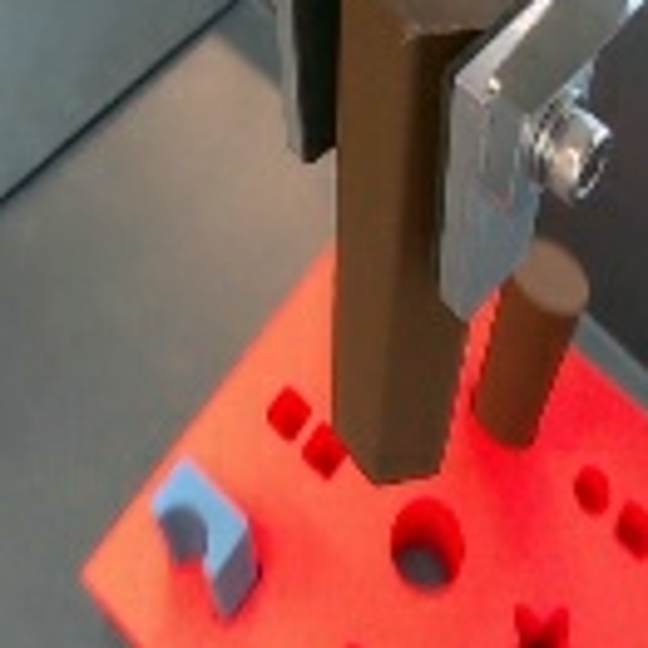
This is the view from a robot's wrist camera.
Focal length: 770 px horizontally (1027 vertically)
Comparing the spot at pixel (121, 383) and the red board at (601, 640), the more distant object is the spot at pixel (121, 383).
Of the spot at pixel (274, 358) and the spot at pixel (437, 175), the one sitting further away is the spot at pixel (274, 358).
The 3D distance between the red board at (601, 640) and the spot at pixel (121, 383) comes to 28.6 cm.
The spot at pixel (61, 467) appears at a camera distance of 44.4 cm.
